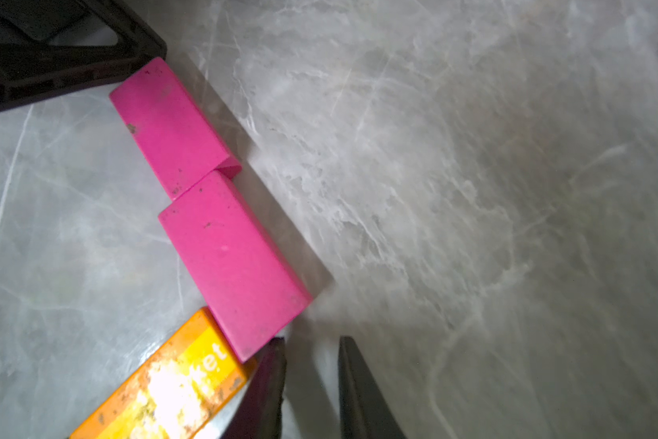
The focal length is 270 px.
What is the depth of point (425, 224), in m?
0.106
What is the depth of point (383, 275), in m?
0.104
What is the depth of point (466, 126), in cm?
11.4
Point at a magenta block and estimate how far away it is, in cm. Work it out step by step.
Location: (184, 149)
Endpoints: (143, 154), (200, 112)
Size in pixels = sqrt((200 - 143)^2 + (154 - 112)^2) = 71 px
True size ≈ 2.8 cm
Distance = focal length * true size / size in pixels = 270 * 2.8 / 71 = 10.6 cm
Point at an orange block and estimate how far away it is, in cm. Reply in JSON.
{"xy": [192, 375], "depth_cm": 8.9}
